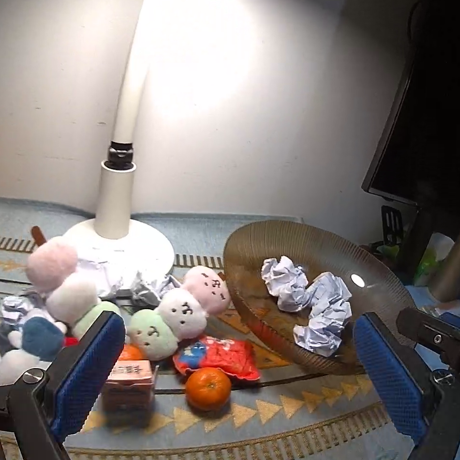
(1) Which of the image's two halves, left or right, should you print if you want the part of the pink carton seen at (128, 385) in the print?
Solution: left
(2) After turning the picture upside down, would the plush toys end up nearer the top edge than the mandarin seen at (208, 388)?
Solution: no
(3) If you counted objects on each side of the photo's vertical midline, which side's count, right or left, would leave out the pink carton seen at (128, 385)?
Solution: right
